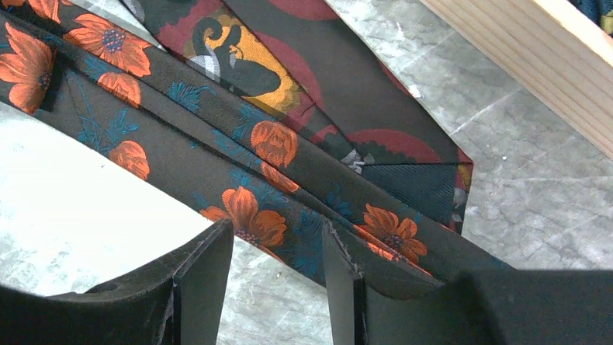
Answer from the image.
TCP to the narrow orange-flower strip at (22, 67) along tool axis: 5.4 centimetres
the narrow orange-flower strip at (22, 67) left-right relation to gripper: left
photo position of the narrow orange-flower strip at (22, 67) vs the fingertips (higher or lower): higher
